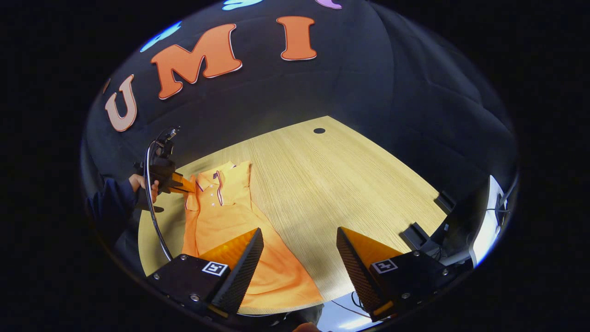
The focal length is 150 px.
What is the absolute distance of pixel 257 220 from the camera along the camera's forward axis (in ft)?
1.060

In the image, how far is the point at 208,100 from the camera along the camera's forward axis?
0.447 metres

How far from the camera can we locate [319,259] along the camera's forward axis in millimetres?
241

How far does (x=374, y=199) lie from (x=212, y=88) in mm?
675

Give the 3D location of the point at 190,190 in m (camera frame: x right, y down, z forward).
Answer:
(-0.328, 0.072, 0.373)

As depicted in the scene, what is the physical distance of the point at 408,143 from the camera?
0.623 metres

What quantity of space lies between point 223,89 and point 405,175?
714 mm

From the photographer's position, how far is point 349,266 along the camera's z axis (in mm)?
91

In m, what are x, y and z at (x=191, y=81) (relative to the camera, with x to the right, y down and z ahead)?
(-0.384, -0.369, 0.345)

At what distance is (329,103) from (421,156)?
60.3 centimetres

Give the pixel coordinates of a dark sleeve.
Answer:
(108,203)

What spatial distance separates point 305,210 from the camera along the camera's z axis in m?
0.338

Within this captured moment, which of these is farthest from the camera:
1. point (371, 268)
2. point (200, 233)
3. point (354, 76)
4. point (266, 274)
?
point (354, 76)

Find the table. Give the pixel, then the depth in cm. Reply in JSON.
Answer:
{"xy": [332, 184], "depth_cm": 38.6}

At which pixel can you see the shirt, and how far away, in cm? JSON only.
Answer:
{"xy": [221, 207], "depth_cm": 35.7}

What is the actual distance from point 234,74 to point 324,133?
0.461 meters

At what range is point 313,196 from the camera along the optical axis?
36.6cm

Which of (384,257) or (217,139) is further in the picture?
(217,139)

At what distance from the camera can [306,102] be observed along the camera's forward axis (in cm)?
63.3

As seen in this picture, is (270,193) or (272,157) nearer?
(270,193)
